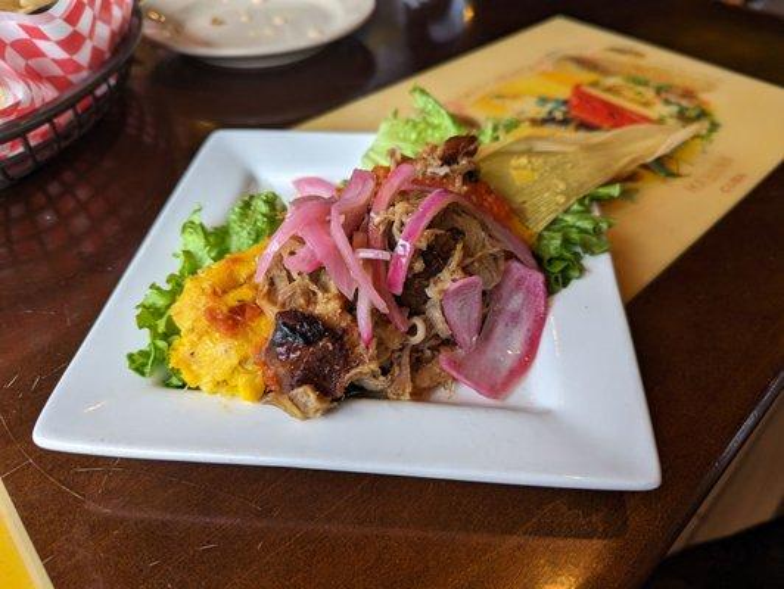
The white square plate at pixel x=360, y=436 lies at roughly 0.404m from the camera.
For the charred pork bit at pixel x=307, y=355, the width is 0.035m.
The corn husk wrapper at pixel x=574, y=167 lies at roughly 0.537m from the camera.
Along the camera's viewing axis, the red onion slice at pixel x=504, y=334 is 0.457m out.
